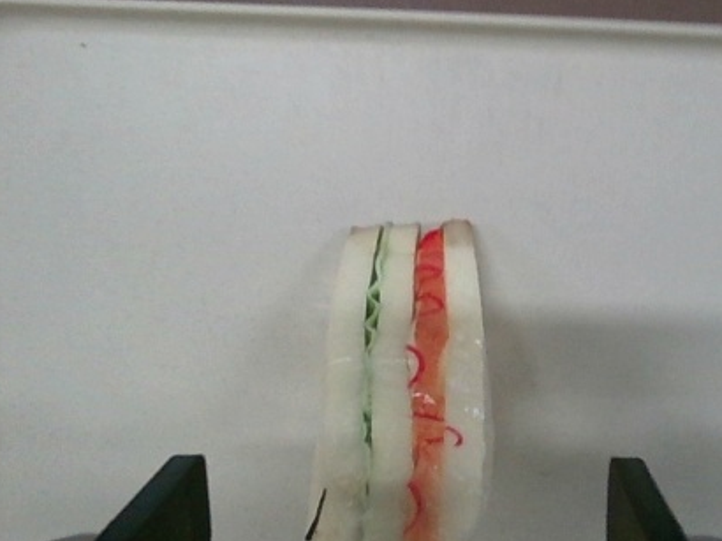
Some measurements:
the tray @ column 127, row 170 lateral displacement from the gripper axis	left by 113 millimetres
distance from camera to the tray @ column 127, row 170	254 millimetres
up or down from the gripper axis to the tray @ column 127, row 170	up
